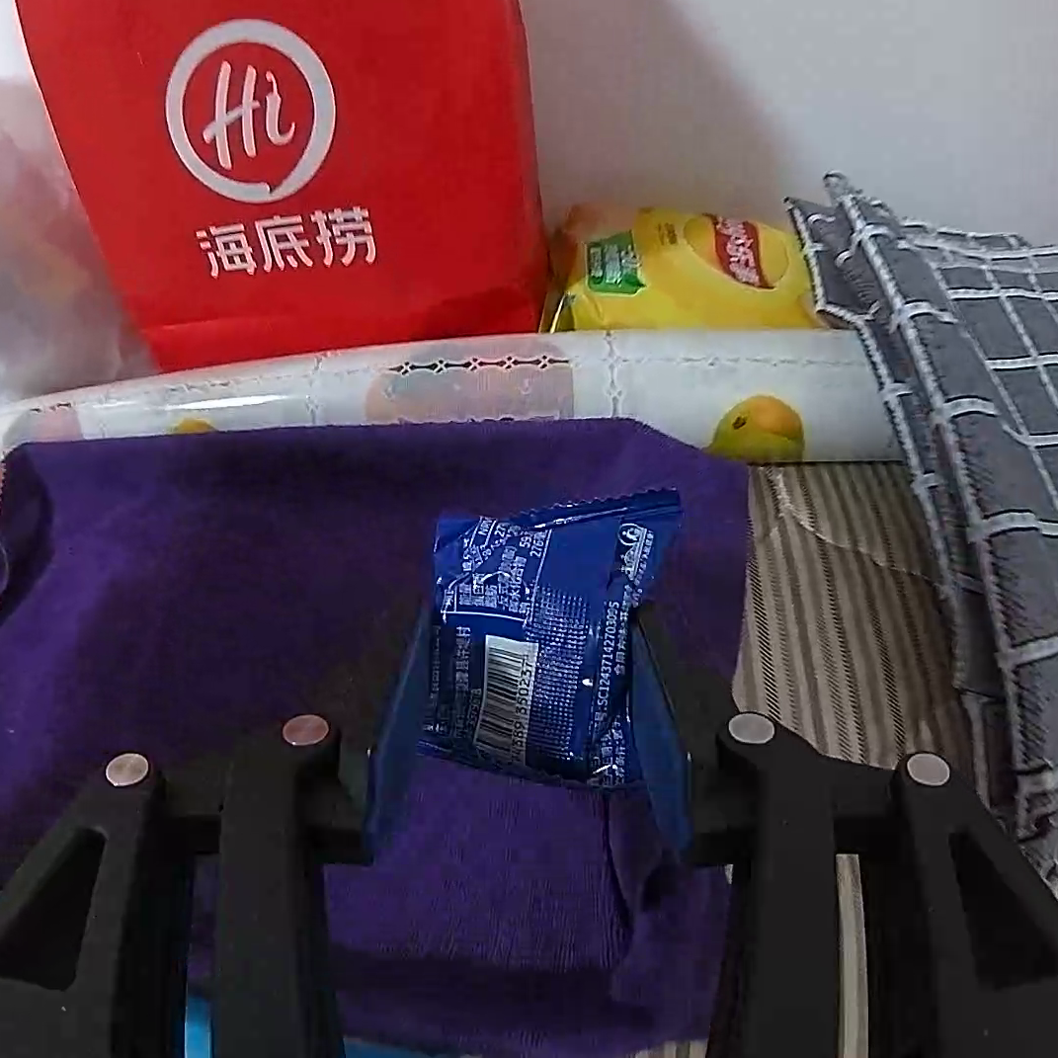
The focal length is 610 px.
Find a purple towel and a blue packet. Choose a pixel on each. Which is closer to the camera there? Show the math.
Purple towel: pixel (187, 583), depth ~ 22.6 cm
Blue packet: pixel (537, 592), depth ~ 11.4 cm
Compare the depths: 11.4 < 22.6
Closer to the camera: blue packet
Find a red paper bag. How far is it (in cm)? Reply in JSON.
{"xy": [280, 56], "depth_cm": 18.3}
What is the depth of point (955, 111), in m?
0.27
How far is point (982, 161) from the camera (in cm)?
28.3
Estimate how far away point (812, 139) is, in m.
0.30
